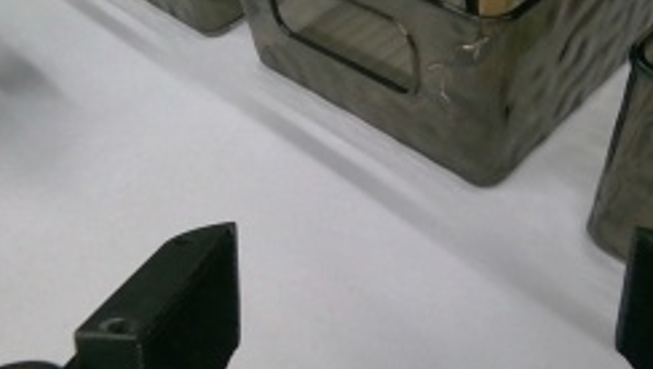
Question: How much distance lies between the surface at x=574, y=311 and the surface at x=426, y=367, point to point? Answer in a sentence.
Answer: It comes to 0.052 meters.

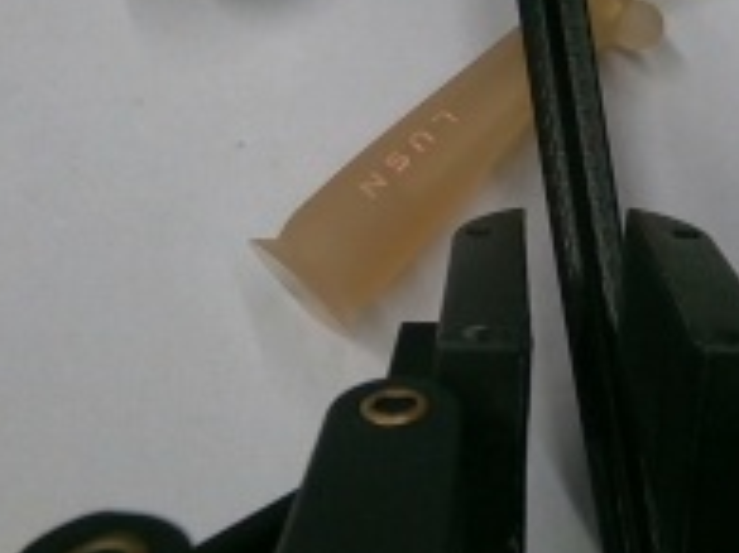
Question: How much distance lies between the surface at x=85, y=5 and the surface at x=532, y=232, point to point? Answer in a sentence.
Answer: It comes to 0.101 meters.

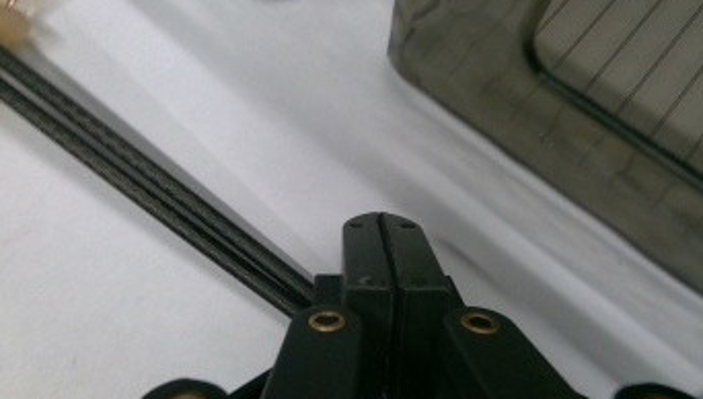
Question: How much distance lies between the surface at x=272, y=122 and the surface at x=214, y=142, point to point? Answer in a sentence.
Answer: It comes to 0.017 meters.

